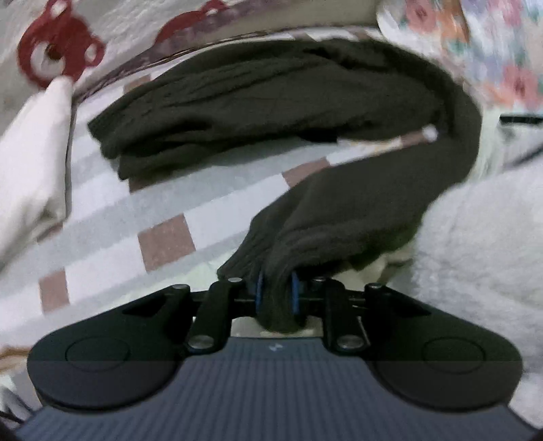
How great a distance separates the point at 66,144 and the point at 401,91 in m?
0.645

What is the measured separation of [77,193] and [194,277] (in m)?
0.259

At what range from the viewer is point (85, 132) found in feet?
1.293

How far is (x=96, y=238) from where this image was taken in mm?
298

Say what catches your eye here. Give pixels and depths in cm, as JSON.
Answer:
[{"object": "dark knit sweater", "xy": [272, 98], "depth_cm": 36.9}, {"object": "checked bedsheet", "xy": [163, 217], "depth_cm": 31.4}]

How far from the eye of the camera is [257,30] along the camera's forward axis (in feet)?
1.800

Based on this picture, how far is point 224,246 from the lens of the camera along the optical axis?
29.8 cm

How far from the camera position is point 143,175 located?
0.342 m

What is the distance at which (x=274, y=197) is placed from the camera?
0.328 m

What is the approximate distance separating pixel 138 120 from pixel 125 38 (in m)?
0.325

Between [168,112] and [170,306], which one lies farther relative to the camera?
[168,112]

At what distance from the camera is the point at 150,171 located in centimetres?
34.5

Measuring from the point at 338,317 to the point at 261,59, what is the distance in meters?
0.477

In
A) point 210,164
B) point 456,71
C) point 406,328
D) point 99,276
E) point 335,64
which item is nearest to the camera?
point 406,328

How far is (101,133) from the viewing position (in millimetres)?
316

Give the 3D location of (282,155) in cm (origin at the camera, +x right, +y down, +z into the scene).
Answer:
(1.4, -8.1, 35.8)

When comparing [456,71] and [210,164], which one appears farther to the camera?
[456,71]

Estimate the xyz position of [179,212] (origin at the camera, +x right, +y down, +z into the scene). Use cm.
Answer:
(-12.0, -0.1, 31.7)
